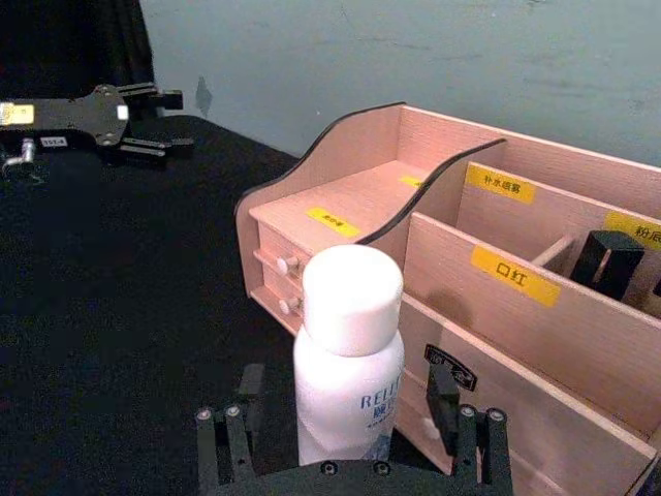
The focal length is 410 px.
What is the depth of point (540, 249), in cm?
26.8
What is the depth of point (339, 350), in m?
0.141
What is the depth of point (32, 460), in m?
0.232
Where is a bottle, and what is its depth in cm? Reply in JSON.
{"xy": [347, 346], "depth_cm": 13.9}
